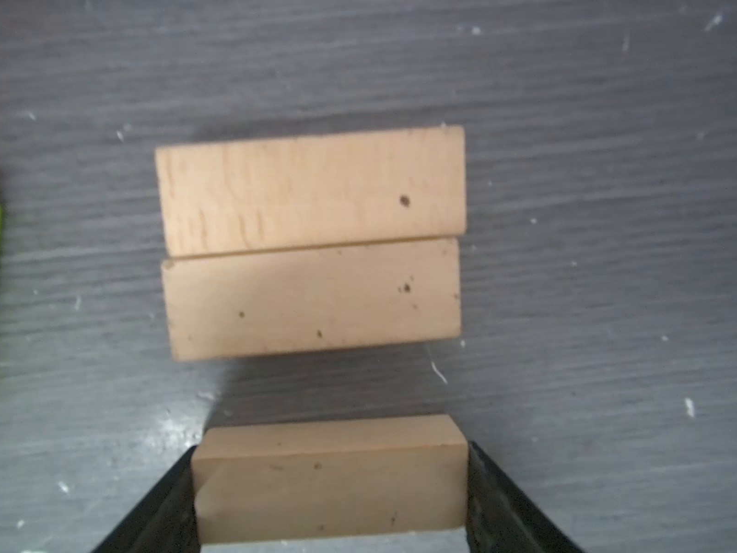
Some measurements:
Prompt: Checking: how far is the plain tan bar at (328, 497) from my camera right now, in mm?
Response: Somewhere near 76mm.

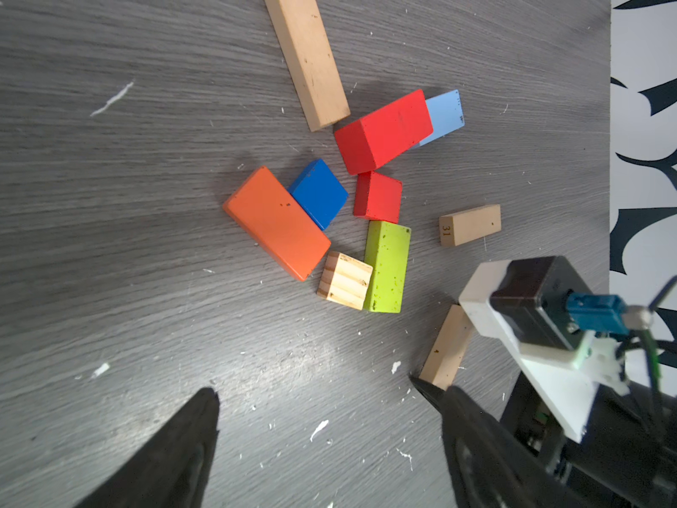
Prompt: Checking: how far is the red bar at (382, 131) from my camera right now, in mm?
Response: Somewhere near 176mm.

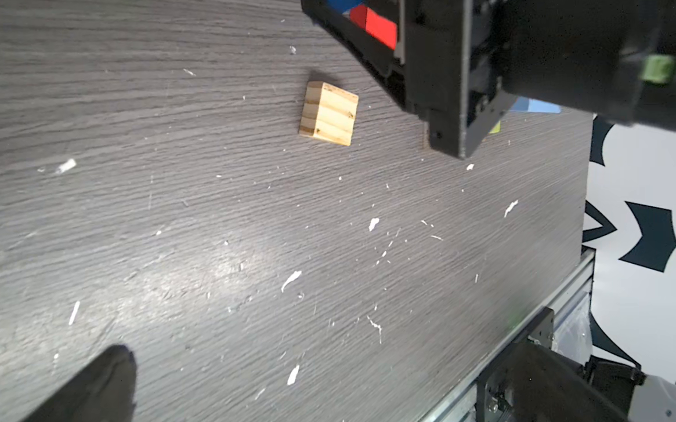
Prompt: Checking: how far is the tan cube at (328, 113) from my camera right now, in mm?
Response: Somewhere near 213mm.

